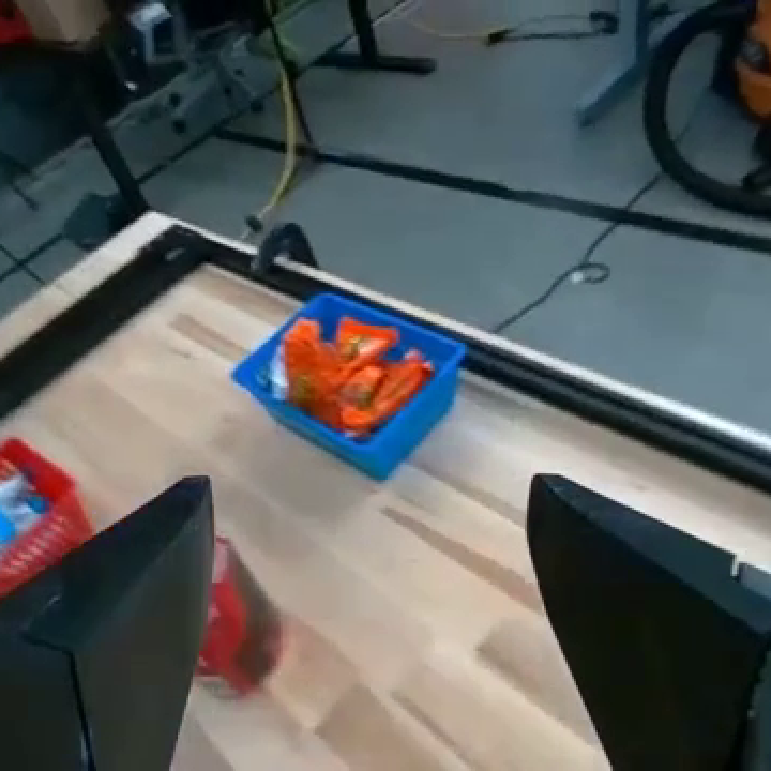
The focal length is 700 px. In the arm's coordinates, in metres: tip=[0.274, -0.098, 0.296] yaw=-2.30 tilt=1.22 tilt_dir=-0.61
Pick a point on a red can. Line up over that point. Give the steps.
Red can: pixel (243, 645)
Spot straight below the gripper: below the image
Error right in the image ≈ -0.137 m
Error up in the image ≈ 0.125 m
Image right, in the arm's axes = (cos(yaw), sin(yaw)) = (cos(-2.30), sin(-2.30)) = (-0.666, -0.746)
Image up, in the arm's axes = (-sin(yaw), cos(yaw)) = (0.746, -0.666)
Move = error right · image right + error up · image up = -0.137 · (-0.666, -0.746) + 0.125 · (0.746, -0.666) = (0.184, 0.019) m
Target = tip + move = (0.274, -0.098) + (0.184, 0.019) = (0.458, -0.079) m
Distance to move = √(0.184² + 0.019²) = 0.185 m
Lined up already (within 0.02 m)? 0.185 ≥ 0.02, so no
